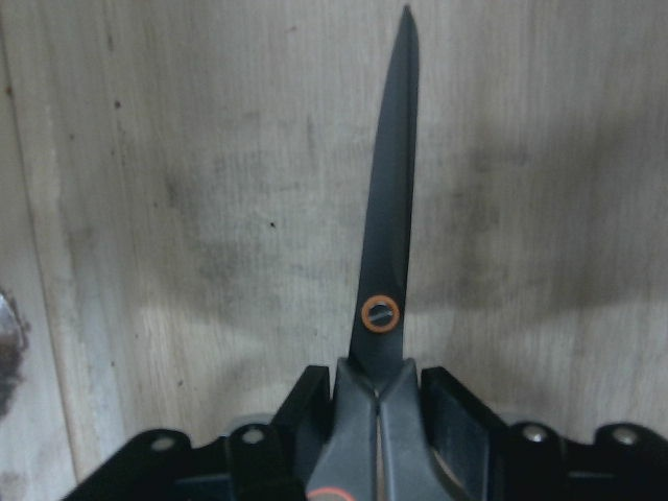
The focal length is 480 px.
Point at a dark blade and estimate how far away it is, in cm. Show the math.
Position in the image: (374, 352)
Endpoints: (374, 385), (395, 37)
Size in the image = √((395 - 374)² + (385 - 37)²) = 349 px
Actual size ≈ 10.6 cm
Distance from the camera = focal length · actual size / size in the image = 480 · 10.6 / 349 = 14.6 cm
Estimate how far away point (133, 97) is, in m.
0.16
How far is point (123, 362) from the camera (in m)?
0.16
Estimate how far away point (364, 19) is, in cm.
15.2
